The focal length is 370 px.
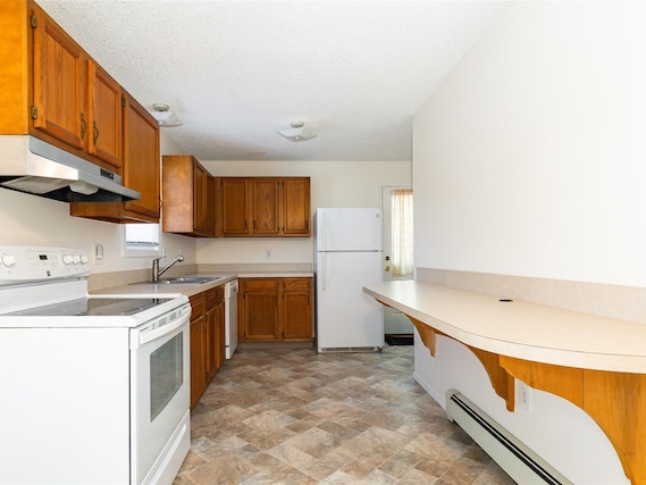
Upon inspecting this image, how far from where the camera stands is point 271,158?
193 inches

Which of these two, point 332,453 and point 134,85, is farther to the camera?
point 134,85

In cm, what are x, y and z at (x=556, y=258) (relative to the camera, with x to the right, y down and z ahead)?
(97, 7, 156)

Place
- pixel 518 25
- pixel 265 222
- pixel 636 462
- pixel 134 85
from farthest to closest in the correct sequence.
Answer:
pixel 265 222 > pixel 134 85 > pixel 518 25 > pixel 636 462

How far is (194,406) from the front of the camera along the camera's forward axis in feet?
8.94

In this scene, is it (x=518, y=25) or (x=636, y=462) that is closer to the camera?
(x=636, y=462)

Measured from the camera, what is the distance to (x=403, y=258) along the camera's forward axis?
16.9 feet

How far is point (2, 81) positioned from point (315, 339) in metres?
4.03

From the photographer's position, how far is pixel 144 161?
251 centimetres

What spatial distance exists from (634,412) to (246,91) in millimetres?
2807

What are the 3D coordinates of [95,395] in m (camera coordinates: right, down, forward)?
(-0.88, 0.59, 1.41)

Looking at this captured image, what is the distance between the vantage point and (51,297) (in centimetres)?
181

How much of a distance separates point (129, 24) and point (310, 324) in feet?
11.5

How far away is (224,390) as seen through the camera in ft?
10.3

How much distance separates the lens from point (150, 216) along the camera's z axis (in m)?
2.62

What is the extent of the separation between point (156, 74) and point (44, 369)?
1979 mm

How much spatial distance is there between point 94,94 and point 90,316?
1.13 meters

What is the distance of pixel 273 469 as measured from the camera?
6.55 ft

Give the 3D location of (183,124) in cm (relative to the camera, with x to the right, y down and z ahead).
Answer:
(-134, -113, 352)

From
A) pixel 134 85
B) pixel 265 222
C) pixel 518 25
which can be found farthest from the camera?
pixel 265 222

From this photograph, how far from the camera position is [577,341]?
3.18 feet

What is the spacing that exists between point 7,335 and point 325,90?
2.43m

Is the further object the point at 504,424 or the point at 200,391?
the point at 200,391
